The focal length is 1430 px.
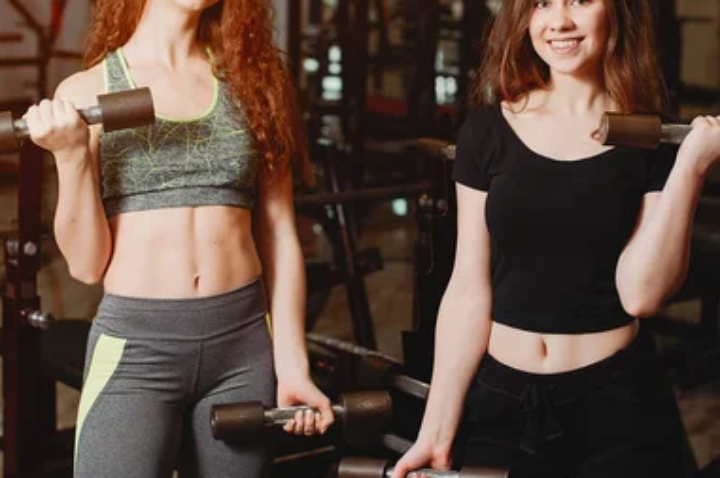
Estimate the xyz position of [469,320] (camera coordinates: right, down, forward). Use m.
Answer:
(0.15, 0.11, 1.96)

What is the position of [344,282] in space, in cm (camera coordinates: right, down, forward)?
(-4, 12, 394)

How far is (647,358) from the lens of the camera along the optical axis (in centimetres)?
196

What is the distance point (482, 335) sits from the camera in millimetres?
1969

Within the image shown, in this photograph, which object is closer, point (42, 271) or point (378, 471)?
point (378, 471)

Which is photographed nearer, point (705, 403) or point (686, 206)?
point (686, 206)

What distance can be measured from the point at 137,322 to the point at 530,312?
0.52m

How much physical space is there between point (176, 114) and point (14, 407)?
598 mm

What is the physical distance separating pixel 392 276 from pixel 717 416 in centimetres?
180

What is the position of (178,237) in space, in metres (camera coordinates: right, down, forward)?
(-0.24, 0.00, 1.88)

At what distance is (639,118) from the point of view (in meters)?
1.79

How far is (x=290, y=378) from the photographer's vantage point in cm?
196

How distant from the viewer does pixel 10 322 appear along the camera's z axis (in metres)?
2.17

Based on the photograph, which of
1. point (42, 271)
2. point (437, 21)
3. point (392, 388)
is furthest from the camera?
point (437, 21)

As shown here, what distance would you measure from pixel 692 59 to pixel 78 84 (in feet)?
31.2

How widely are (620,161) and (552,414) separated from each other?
352mm

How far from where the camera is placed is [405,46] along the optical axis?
26.9 feet

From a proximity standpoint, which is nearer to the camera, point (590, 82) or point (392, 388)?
point (590, 82)

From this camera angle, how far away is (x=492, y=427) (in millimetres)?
1939

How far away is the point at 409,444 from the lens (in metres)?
2.32

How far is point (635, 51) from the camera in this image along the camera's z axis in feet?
6.45

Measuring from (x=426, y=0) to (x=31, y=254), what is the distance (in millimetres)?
4691

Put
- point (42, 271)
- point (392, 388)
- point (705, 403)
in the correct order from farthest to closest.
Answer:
point (42, 271) > point (705, 403) > point (392, 388)
